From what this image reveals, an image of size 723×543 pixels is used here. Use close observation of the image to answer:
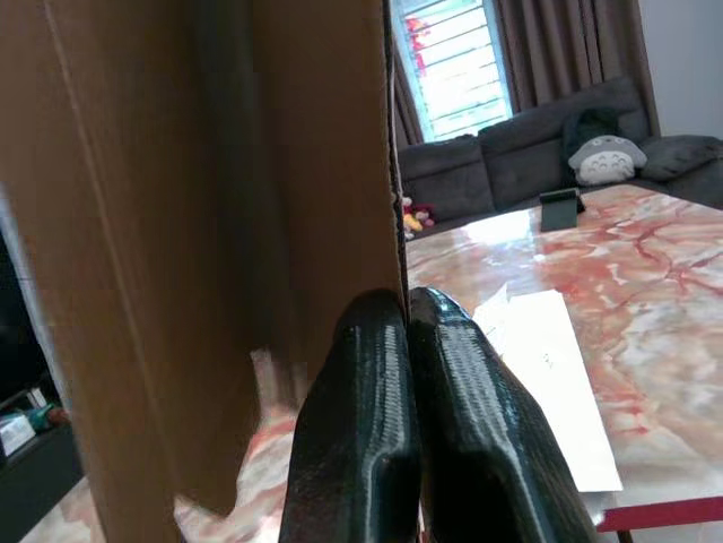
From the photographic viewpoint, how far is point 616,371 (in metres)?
0.39

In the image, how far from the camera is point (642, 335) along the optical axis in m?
0.43

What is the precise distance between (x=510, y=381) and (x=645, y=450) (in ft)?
1.02

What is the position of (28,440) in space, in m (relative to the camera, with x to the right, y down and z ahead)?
(-0.790, 0.402, 1.073)

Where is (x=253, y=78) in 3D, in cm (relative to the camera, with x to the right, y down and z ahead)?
(-3.4, -5.8, 13.9)

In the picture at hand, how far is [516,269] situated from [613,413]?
374 millimetres

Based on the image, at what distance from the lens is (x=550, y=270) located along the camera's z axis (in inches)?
25.83

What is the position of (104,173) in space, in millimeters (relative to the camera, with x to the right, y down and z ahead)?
(-66, -24, 115)

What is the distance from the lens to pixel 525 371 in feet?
1.25

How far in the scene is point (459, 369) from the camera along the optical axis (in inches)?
2.56

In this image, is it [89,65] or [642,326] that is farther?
[642,326]

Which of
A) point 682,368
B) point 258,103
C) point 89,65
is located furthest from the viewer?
point 682,368

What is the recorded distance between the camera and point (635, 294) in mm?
511

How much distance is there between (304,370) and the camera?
0.533 ft

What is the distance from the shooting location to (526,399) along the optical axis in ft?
0.21

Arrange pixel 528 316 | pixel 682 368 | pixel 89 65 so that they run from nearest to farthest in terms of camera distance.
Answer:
pixel 89 65, pixel 682 368, pixel 528 316

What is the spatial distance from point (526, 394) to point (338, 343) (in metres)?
0.03

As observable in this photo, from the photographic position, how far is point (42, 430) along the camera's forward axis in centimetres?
110.7

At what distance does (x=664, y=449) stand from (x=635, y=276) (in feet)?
1.00

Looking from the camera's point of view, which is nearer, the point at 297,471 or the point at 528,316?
the point at 297,471

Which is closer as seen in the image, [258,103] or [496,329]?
[258,103]

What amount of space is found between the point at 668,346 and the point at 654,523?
186mm

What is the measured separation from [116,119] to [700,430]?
37.6cm
